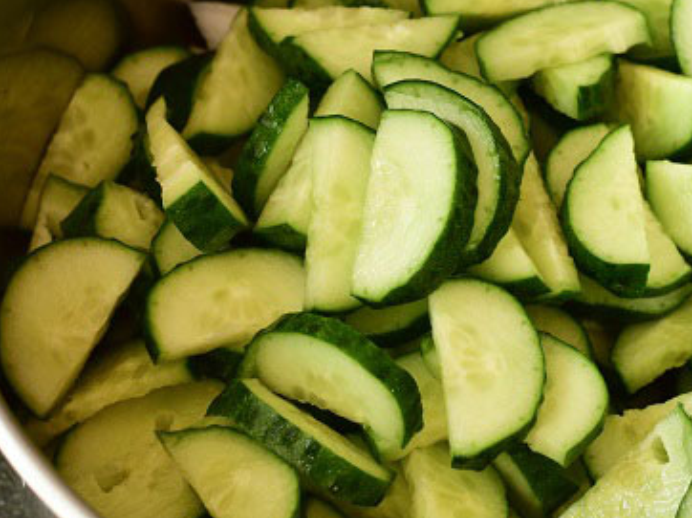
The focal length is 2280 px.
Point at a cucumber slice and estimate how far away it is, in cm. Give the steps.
Location: (335, 211)
Opposite edges: (327, 310), (343, 117)
Span in the image = √((343 − 327)² + (310 − 117)²) = 194 px
Physical span ≈ 3.8 cm
Distance = focal length × physical span ÷ span in the image = 2280 × 3.8 ÷ 194 = 44.7 cm
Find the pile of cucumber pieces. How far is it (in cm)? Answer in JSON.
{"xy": [505, 289], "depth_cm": 44.4}
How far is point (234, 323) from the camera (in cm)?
44.5
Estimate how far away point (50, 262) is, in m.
0.444
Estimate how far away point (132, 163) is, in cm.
48.2
